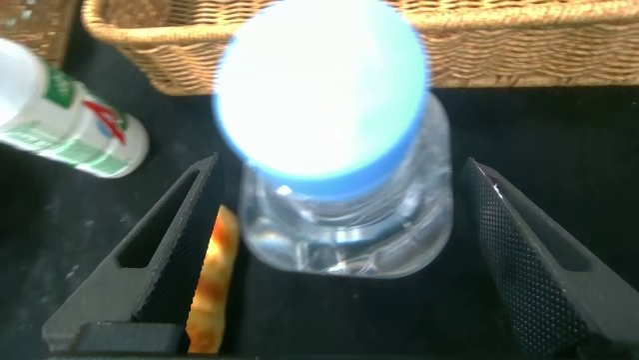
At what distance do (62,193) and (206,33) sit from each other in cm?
17.8

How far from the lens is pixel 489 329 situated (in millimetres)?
179

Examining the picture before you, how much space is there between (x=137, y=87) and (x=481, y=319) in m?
0.30

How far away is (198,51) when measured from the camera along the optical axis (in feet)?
0.66

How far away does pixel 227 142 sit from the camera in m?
0.24

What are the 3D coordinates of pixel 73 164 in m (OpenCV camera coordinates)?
(-0.160, -0.012, 0.211)

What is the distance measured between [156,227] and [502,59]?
203 mm

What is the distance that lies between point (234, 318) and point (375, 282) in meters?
0.09

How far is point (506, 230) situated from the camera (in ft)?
0.31

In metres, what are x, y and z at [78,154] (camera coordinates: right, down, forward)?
(-0.150, -0.018, 0.201)

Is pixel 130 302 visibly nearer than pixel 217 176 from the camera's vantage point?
Yes

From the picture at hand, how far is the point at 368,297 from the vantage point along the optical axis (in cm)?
19.5

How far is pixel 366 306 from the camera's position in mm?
194

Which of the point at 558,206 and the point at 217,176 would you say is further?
the point at 558,206

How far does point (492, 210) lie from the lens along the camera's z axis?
103 millimetres

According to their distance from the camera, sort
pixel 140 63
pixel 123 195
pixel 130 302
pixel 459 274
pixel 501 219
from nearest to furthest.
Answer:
1. pixel 130 302
2. pixel 501 219
3. pixel 459 274
4. pixel 140 63
5. pixel 123 195

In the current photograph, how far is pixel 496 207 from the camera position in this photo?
101mm
